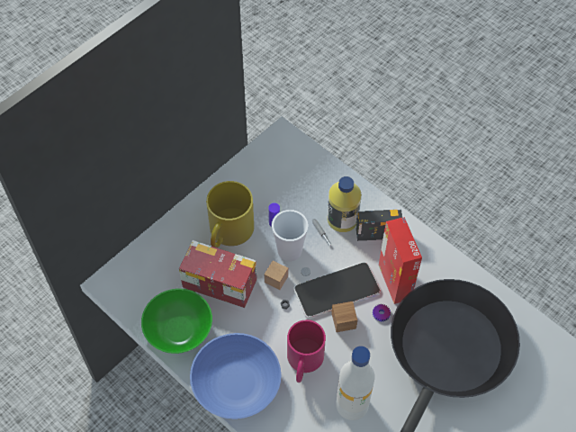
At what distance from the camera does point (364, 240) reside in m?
1.897

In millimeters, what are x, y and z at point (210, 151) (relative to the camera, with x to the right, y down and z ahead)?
(-182, -151, 2190)

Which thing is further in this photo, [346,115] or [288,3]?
[288,3]

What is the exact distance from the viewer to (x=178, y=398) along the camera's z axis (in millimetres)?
2480

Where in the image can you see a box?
[399,259]

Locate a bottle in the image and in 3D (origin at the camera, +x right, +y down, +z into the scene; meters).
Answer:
(344,205), at (0.110, -0.020, 1.826)

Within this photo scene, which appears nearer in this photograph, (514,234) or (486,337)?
(486,337)

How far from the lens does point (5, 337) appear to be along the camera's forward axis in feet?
8.428

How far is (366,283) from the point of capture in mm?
1838

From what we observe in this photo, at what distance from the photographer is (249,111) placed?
2.981 meters

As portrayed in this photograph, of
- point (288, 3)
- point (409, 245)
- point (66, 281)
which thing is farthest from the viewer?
point (288, 3)

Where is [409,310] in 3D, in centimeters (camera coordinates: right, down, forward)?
(23.4, 18.2, 179.7)

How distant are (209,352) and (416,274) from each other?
0.411 meters

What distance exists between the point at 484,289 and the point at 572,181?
3.900 feet

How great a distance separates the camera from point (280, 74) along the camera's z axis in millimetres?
3061

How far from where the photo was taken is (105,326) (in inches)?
91.88

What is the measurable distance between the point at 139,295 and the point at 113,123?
339mm

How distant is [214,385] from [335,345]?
24.0 centimetres

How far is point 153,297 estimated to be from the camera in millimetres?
1829
